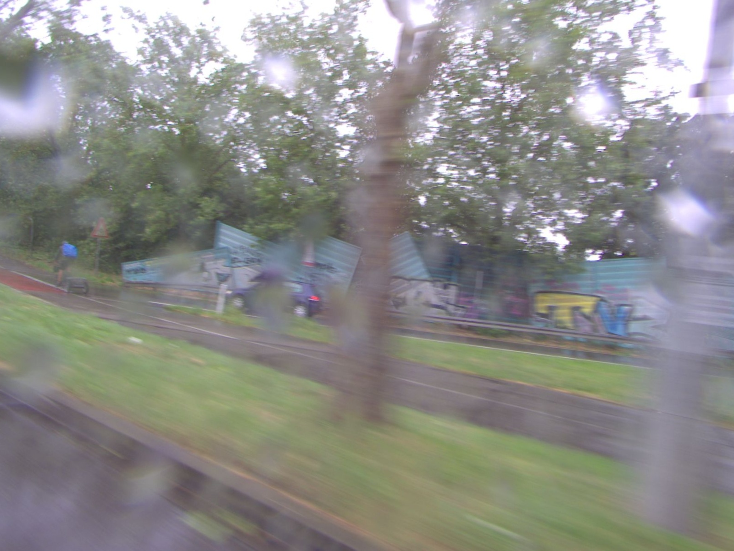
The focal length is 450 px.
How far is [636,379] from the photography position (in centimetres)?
1163

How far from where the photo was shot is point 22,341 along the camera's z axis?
19.4 ft

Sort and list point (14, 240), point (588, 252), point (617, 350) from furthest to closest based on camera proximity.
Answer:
point (14, 240) → point (588, 252) → point (617, 350)

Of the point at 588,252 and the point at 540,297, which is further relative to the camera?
the point at 588,252

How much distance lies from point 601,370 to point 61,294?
17.5 meters

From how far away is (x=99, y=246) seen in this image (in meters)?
24.1

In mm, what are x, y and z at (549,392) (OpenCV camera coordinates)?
(3333, 2047, 8080)

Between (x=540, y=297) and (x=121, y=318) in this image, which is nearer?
(x=121, y=318)

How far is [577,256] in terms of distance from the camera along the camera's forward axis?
2276 cm

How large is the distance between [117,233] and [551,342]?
26.2 m

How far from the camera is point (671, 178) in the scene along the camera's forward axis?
121 inches

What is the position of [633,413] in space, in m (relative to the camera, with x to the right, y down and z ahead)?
(4.36, 2.16, 7.19)

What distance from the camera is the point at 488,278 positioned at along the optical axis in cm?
2249

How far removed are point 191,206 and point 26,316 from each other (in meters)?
20.2

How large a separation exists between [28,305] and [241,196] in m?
17.7

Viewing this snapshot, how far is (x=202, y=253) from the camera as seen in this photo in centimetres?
2396

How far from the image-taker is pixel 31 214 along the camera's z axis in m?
31.5

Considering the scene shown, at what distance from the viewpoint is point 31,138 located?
28.0 m

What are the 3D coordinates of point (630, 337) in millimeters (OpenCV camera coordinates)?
(12131, 2730, 20371)

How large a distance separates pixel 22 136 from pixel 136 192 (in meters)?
9.59

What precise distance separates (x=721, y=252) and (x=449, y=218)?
19902 millimetres

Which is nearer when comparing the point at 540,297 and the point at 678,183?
the point at 678,183

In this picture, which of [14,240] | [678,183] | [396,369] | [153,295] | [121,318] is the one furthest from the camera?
[14,240]
